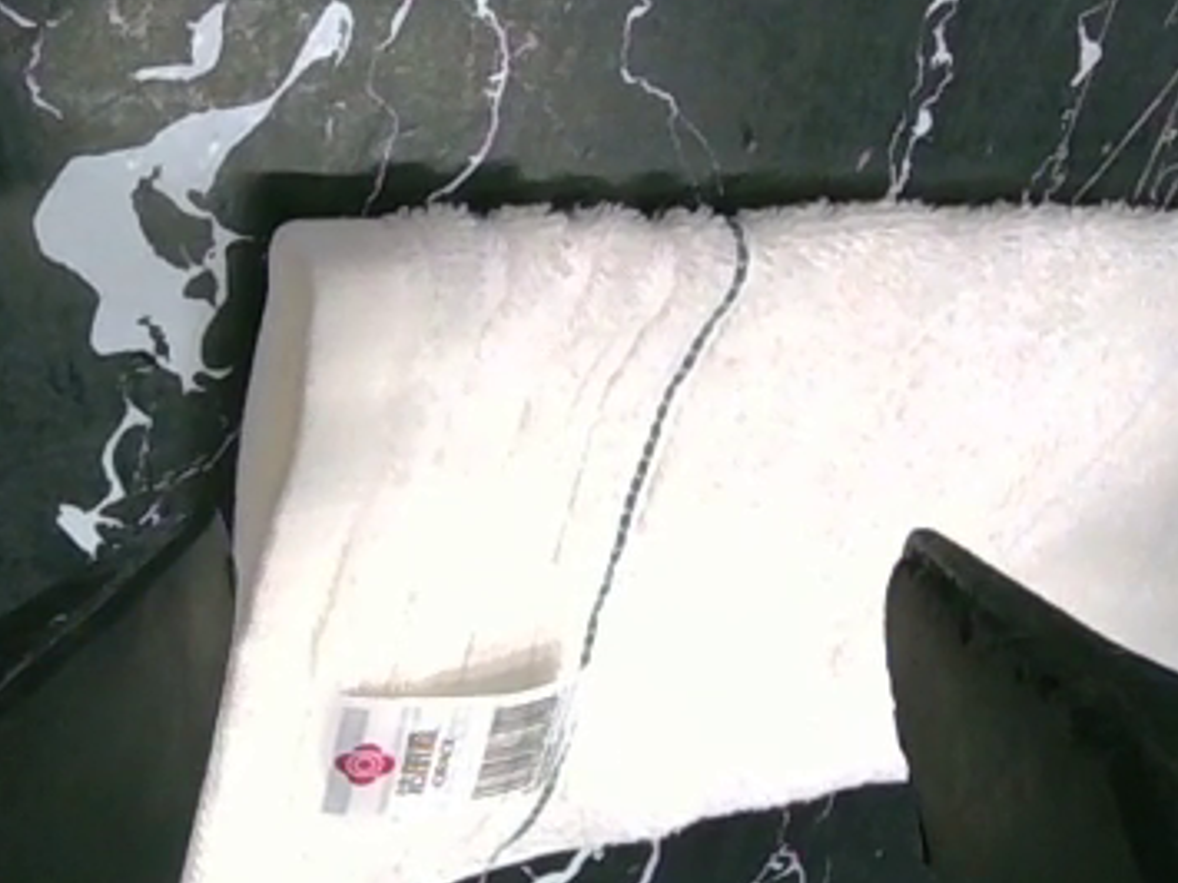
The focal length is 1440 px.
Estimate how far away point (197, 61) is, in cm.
17.8
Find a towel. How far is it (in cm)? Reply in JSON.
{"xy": [618, 426], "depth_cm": 23.0}
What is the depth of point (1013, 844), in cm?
10.1
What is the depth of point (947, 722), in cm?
11.9
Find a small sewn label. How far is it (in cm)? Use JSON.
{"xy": [423, 758], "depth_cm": 23.9}
